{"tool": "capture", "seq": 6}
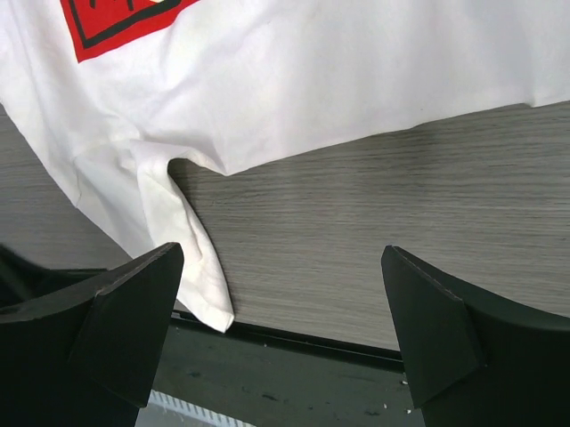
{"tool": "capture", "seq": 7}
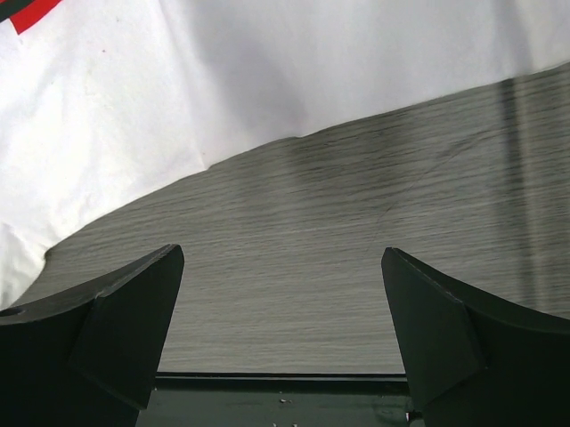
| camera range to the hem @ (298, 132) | 0.190 m. |
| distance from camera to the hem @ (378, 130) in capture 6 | 0.218 m. |
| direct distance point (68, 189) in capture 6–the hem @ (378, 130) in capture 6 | 0.335 m. |
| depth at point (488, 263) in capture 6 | 0.214 m. |
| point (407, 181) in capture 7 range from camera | 0.185 m. |
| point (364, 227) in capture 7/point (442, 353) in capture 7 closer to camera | Point (442, 353) in capture 7. |
